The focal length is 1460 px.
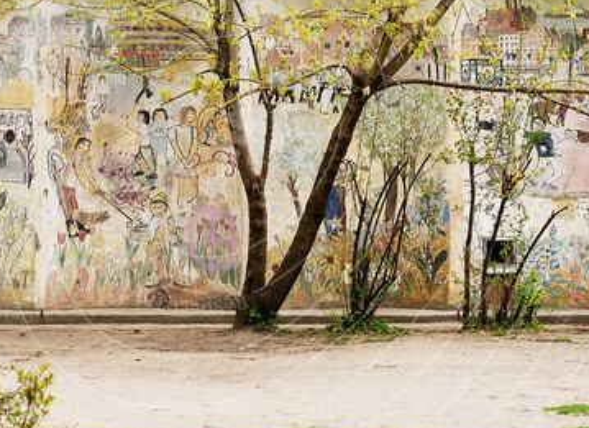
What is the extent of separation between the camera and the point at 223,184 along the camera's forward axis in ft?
65.7

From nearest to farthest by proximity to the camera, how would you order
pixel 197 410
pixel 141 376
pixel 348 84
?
1. pixel 197 410
2. pixel 141 376
3. pixel 348 84

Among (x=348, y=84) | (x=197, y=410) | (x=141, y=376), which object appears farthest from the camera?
(x=348, y=84)

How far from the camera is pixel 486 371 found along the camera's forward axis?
14.8m

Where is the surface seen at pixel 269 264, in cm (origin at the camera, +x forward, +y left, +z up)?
(1965, 33, -68)

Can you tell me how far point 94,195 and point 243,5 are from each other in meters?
3.32

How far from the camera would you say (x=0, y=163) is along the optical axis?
19845 mm

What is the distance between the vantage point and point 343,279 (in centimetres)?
1939

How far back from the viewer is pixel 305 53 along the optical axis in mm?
19638

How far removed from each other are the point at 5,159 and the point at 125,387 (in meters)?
6.67

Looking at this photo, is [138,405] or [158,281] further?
[158,281]

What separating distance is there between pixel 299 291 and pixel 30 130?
430cm

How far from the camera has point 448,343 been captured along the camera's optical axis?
17.0 metres

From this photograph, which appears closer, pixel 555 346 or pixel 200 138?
pixel 555 346

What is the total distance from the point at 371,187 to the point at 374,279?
2.07 meters

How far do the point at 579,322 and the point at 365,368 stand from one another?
5202 millimetres

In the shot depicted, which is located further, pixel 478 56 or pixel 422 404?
pixel 478 56

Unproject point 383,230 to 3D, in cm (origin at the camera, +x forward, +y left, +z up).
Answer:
(1979, -120, -22)

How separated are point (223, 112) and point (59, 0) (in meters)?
2.63

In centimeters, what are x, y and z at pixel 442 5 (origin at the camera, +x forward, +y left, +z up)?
(1635, -165, 233)

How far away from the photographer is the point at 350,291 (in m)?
18.4

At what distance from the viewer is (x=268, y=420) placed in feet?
39.6

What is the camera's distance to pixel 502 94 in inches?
765
